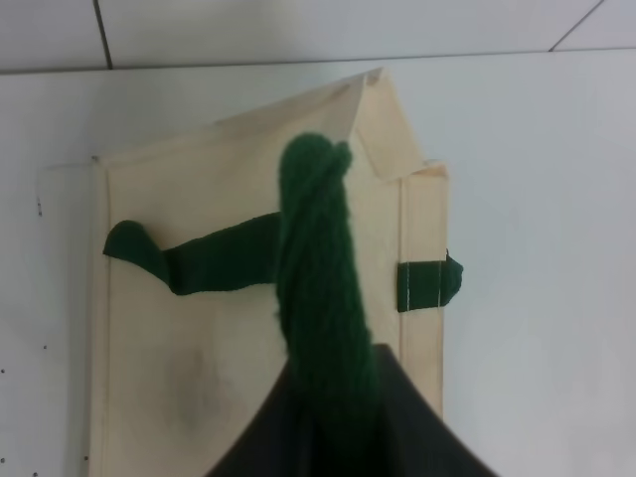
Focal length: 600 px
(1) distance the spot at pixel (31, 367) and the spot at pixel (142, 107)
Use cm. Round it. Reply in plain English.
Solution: The vector from the spot at pixel (31, 367) to the spot at pixel (142, 107) has a length of 21cm.
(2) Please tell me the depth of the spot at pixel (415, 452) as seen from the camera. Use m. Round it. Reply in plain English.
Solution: The camera sees the spot at pixel (415, 452) at a depth of 0.08m.
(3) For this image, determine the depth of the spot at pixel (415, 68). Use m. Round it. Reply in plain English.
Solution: The z-distance from the camera to the spot at pixel (415, 68) is 0.52m.
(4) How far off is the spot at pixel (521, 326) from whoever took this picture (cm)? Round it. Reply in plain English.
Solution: In camera coordinates, the spot at pixel (521, 326) has a depth of 50cm.
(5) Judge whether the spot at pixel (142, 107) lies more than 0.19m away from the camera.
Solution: Yes.
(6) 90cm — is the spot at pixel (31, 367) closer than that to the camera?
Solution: Yes.
